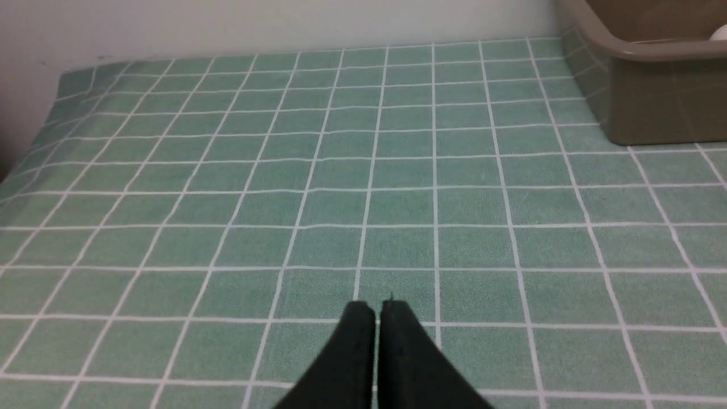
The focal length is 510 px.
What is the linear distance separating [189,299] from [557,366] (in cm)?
20.9

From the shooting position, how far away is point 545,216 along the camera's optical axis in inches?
13.25

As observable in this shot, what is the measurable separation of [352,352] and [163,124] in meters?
0.433

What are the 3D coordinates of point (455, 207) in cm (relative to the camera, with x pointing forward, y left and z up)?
(35.1, -6.1, 0.3)

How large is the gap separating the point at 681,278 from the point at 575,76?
23.7 cm

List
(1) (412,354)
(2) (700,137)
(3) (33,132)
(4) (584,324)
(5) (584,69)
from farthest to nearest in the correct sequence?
(3) (33,132)
(5) (584,69)
(2) (700,137)
(4) (584,324)
(1) (412,354)

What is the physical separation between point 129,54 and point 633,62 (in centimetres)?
51.0

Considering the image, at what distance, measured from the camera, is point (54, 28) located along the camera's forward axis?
1.847 feet

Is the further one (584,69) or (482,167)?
(584,69)

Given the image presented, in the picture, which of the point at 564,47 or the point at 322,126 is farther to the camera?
the point at 564,47

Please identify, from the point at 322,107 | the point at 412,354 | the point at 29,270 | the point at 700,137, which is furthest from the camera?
the point at 322,107

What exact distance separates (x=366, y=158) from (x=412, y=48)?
19.7cm

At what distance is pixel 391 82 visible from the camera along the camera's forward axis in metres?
0.493

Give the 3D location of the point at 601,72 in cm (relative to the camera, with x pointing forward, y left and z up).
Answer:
(36.6, -16.7, 9.8)

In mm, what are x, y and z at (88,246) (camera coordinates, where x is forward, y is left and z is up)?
(353, 190, -24)

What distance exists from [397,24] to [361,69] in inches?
2.68

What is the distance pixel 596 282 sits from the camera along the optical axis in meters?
0.292

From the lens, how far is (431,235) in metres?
0.332

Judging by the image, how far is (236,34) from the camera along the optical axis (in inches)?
22.28

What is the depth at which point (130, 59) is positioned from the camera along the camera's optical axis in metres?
0.583

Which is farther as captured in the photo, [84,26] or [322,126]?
[84,26]

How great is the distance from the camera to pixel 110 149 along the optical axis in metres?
0.443

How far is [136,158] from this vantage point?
16.94 inches
